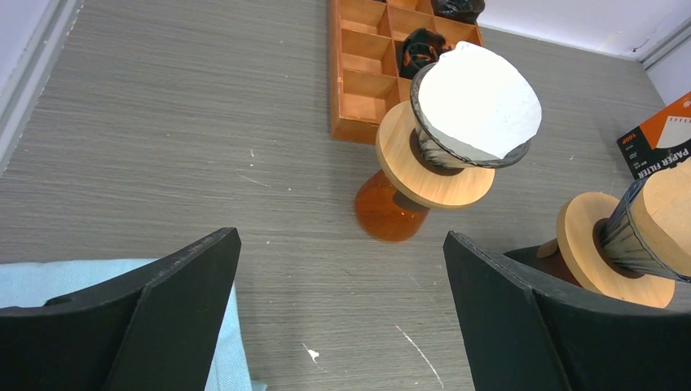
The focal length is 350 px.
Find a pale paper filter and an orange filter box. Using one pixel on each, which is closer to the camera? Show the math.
Pale paper filter: at (481, 109), depth ~ 26.5 cm
Orange filter box: at (656, 144), depth ~ 58.5 cm
Depths: 26.5 < 58.5
Closer: pale paper filter
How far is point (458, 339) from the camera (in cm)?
40.0
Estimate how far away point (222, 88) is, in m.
0.475
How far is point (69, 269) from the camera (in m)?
0.282
